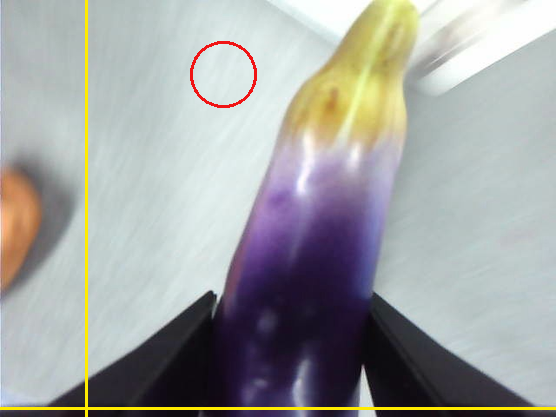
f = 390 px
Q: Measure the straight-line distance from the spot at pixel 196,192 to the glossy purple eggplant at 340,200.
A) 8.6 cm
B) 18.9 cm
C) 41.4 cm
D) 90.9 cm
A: B) 18.9 cm
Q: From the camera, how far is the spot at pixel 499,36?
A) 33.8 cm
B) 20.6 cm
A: B) 20.6 cm
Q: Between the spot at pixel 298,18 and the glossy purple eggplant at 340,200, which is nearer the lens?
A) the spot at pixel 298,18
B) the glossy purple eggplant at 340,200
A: B) the glossy purple eggplant at 340,200
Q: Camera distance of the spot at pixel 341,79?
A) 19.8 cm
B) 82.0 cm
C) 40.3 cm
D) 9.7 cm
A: D) 9.7 cm
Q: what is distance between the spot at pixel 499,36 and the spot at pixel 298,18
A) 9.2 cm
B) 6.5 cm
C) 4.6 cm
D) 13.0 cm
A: D) 13.0 cm
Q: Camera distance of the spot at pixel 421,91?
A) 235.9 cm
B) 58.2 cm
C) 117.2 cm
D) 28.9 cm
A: D) 28.9 cm
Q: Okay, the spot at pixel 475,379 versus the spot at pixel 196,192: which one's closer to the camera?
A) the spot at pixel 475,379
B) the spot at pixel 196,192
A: A) the spot at pixel 475,379
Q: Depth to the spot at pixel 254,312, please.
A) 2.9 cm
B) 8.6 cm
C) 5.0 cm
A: B) 8.6 cm
